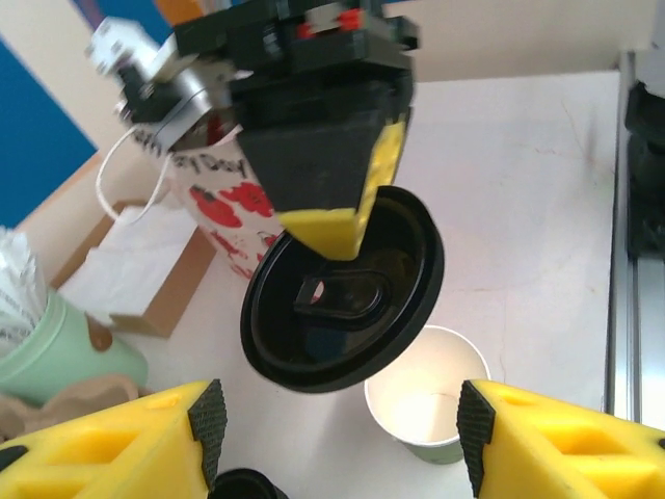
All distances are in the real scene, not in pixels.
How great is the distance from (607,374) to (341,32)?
37.8cm

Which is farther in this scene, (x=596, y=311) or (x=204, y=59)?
(x=596, y=311)

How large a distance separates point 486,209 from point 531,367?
20.9 centimetres

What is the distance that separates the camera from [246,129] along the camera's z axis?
0.165 m

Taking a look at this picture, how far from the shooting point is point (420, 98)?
0.715m

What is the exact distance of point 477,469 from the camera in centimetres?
8.3

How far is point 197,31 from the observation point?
0.132 meters

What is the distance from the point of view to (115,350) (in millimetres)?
464

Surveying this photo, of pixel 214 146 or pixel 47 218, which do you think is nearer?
pixel 214 146

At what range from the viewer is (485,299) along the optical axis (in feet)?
1.423

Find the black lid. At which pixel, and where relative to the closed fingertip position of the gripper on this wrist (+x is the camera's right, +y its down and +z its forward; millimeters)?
(312, 348), offset (-10, 5, 71)

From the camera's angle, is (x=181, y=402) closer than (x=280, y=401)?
Yes

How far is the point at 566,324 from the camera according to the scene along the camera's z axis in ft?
1.284

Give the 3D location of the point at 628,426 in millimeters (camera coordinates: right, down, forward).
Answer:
(49, 30, 67)

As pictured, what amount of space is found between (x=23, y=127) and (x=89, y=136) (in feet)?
0.313

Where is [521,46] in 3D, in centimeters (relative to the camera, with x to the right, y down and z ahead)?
(31.9, -34.4, 68.7)

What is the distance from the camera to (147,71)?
176 mm

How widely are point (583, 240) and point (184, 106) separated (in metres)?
0.432
